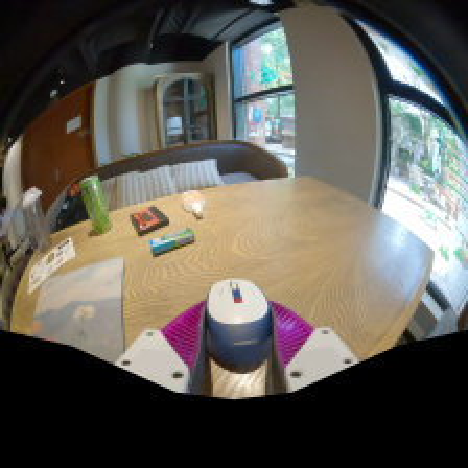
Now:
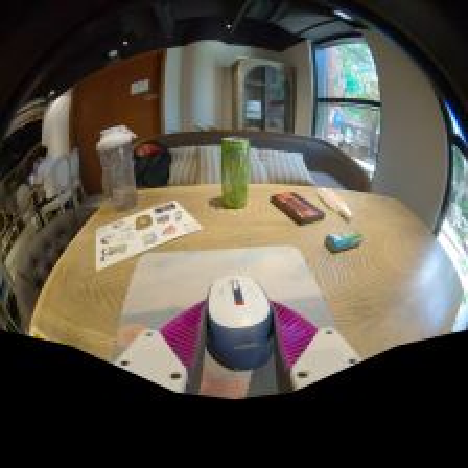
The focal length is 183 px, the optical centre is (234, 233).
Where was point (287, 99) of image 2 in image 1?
[208, 107]
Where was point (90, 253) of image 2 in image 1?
[26, 285]
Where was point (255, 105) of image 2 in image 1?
[176, 121]
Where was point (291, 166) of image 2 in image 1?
[200, 174]
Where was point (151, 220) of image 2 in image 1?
[54, 255]
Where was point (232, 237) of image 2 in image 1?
[87, 258]
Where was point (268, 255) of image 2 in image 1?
[100, 269]
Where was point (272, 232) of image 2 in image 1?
[113, 249]
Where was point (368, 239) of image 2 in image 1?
[214, 232]
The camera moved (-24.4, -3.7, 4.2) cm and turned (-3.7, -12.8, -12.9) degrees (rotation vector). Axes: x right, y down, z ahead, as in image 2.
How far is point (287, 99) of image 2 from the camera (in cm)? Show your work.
Same point in image 1: (208, 107)
Lens distortion: too large to triangulate
Depth ~ 203.4 cm
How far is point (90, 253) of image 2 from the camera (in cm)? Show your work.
Same point in image 1: (26, 285)
Lens distortion: too large to triangulate
Depth ~ 26.7 cm
